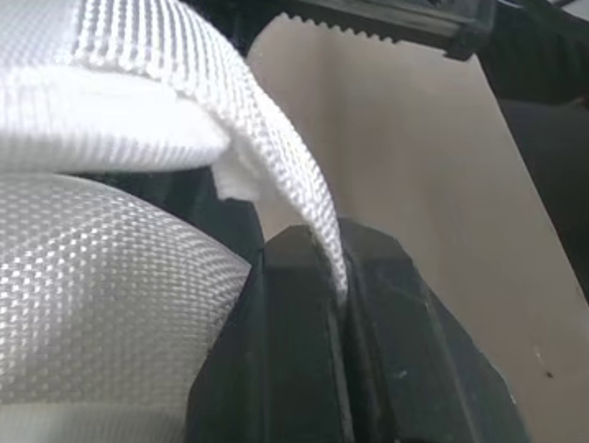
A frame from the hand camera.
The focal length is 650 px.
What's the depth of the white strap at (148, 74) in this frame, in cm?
About 6.8 centimeters.
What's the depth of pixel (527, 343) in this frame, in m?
That's 0.184 meters.
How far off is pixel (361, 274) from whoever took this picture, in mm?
It's about 76 millimeters away.
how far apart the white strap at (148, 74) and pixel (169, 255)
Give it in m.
My estimate is 0.025 meters.
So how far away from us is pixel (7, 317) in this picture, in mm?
72 millimeters.
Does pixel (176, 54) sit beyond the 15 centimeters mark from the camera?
Nope
